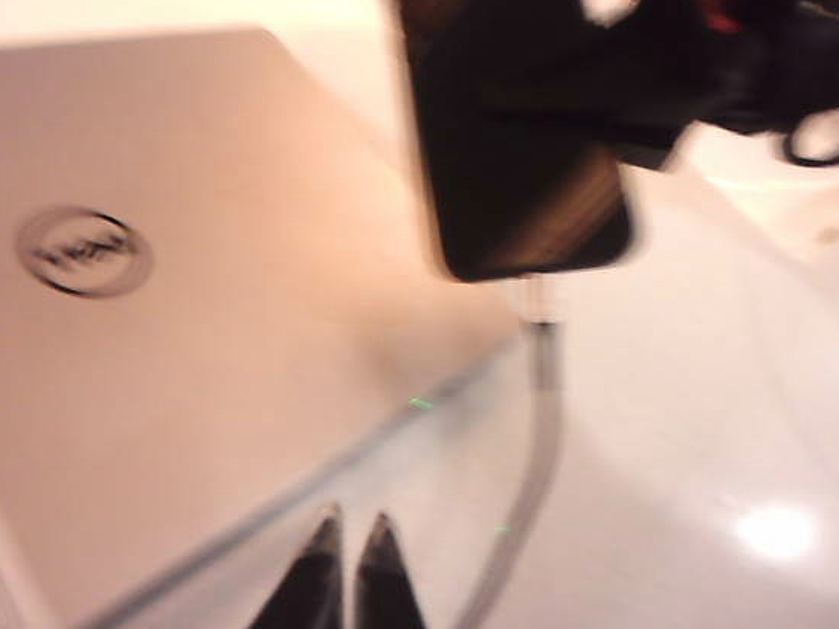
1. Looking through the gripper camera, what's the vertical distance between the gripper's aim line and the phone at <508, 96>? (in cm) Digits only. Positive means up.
0.9
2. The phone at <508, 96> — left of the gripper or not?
nope
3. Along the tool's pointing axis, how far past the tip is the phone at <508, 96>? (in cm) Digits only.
19.2
